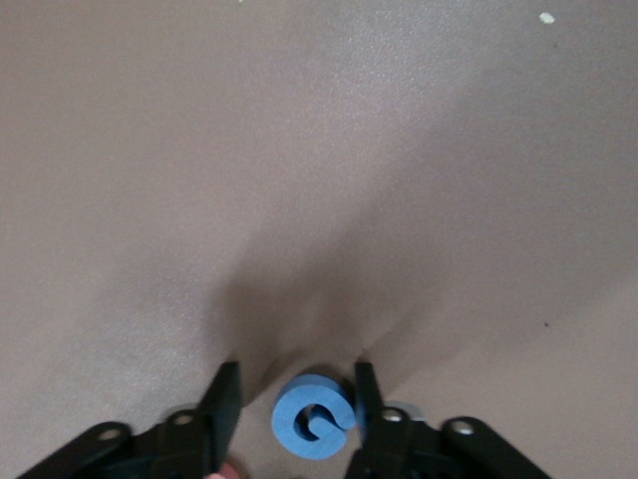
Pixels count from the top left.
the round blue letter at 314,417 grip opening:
3 cm
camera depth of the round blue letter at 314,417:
15 cm
